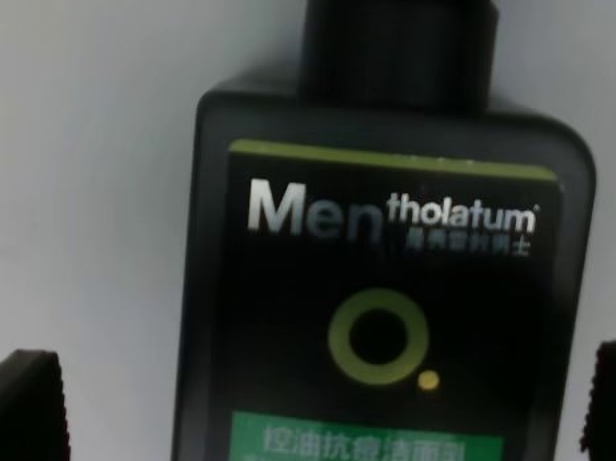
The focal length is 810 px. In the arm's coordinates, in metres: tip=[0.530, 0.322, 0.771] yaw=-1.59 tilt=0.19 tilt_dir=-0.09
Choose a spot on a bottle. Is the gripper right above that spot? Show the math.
Bottle: at (383, 292)
Where the gripper would land: (323, 361)
Error right in the image: about 0.010 m
Error up in the image: about 0.011 m
Image right, in the arm's axes = (cos(yaw), sin(yaw)) = (cos(-1.59), sin(-1.59)) = (-0.019, -1.000)
Image up, in the arm's axes = (-sin(yaw), cos(yaw)) = (1.000, -0.019)
Move = error right * image right + error up * image up = 0.010 * (-0.019, -1.000) + 0.011 * (1.000, -0.019) = (0.011, -0.010) m
Target = tip + move = (0.530, 0.322) + (0.011, -0.010) = (0.541, 0.312) m
Length of the move = sqrt(0.011^2 + (-0.010)^2) = 0.015 m
Lined up (within 0.02 m)? 0.015 < 0.02, so yes
